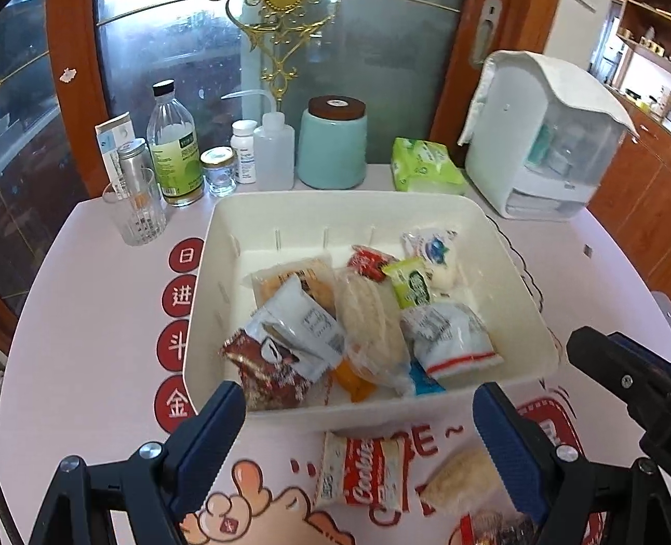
- depth check: the pale rice cracker pack at (370, 323) vs the white storage box at (538, 151), which is farther
- the white storage box
- From the camera's point of view, is the round pink table at (93, 323) or the dark red packet at (268, 369) farther away?
- the round pink table
- I'd like to know which is nearer the camera: the green tissue pack at (424, 167) or the green packet at (412, 286).
- the green packet
